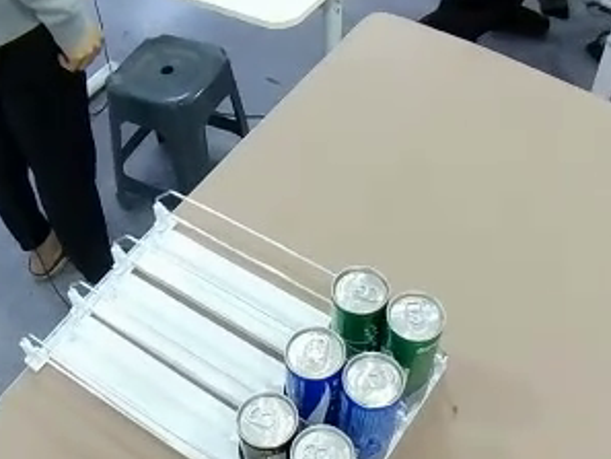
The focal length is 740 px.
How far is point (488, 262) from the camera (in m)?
0.821
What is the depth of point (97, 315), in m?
0.814
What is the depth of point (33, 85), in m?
1.272
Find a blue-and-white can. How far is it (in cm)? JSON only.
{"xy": [371, 377], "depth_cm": 59.8}
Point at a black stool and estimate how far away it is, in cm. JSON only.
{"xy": [165, 91], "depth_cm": 171.9}
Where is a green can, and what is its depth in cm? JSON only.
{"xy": [356, 287], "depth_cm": 64.7}
